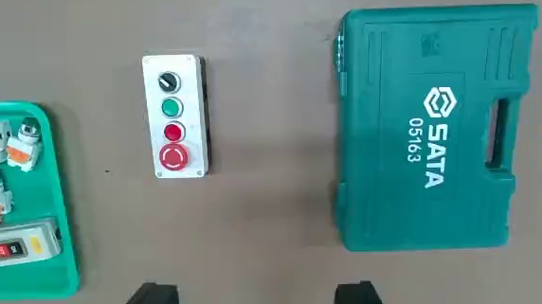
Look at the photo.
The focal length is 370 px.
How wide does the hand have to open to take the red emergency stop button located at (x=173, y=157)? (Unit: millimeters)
40 mm.

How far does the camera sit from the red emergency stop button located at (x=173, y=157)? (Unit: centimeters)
50.5 cm.

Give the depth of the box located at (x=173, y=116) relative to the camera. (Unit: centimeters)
49.4 cm.

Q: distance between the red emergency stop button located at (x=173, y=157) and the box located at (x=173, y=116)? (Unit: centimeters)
5.7 cm.

